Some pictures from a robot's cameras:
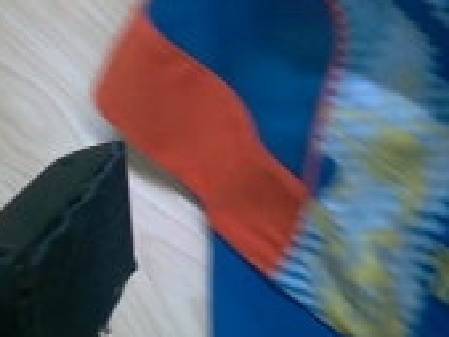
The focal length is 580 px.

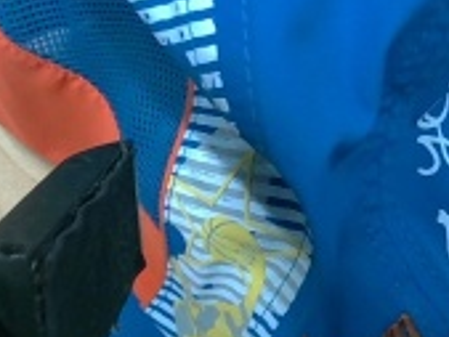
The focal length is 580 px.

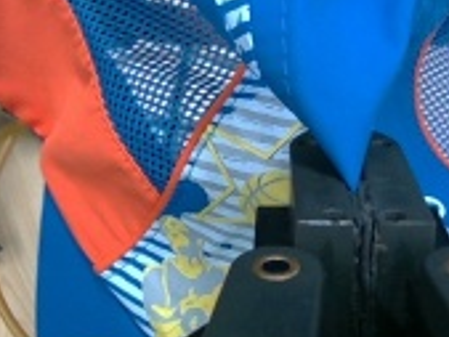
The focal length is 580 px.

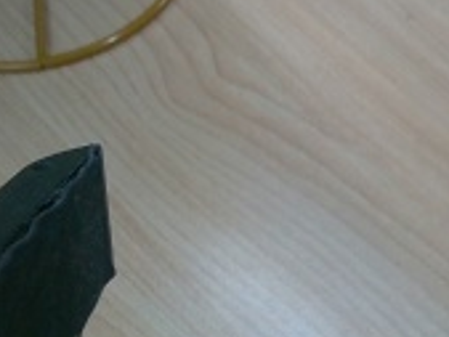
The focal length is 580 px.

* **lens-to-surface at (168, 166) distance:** 24.9 centimeters
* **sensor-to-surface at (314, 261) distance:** 22.9 centimeters
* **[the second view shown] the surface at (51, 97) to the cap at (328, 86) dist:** 9.9 centimeters
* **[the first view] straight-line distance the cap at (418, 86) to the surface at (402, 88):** 0.5 centimeters
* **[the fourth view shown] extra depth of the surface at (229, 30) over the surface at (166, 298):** 5.6 centimeters
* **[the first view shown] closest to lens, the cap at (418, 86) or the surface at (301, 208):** the cap at (418, 86)
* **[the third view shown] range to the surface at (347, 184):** 9.0 centimeters
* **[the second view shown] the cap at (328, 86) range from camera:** 9.1 centimeters
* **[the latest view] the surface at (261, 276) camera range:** 22.7 centimeters
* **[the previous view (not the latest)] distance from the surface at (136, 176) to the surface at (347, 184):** 6.0 centimeters
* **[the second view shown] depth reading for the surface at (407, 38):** 9.4 centimeters
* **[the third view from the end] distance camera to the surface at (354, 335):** 11.7 centimeters
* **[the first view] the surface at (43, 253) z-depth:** 7.0 centimeters
